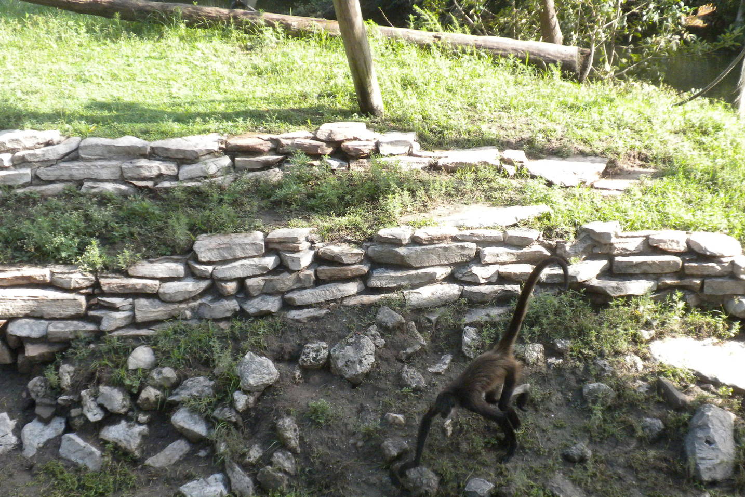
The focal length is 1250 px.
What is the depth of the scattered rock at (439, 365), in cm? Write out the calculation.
Edge pixels: (429, 372), (451, 355)
Real size ≈ 16.3 cm
Size in pixels = sqrt((451 - 429)^2 + (372 - 355)^2) = 28 px
Distance from the camera = focal length * real size / size in pixels = 1250 * 16.3 / 28 = 727.7 cm
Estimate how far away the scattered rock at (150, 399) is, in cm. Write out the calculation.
Edge pixels: (155, 388), (143, 410)
Real size ≈ 12.7 cm
Size in pixels = sqrt((155 - 143)^2 + (410 - 388)^2) = 25 px
Distance from the camera = focal length * real size / size in pixels = 1250 * 12.7 / 25 = 635.0 cm
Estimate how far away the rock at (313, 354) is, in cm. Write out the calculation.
Edge pixels: (300, 355), (328, 354)
Real size ≈ 15.2 cm
Size in pixels = sqrt((328 - 300)^2 + (355 - 354)^2) = 28 px
Distance from the camera = focal length * real size / size in pixels = 1250 * 15.2 / 28 = 678.6 cm
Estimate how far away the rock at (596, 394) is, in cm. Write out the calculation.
Edge pixels: (582, 393), (615, 393)
Real size ≈ 19.1 cm
Size in pixels = 615 - 582 = 33 px
Distance from the camera = focal length * real size / size in pixels = 1250 * 19.1 / 33 = 723.5 cm
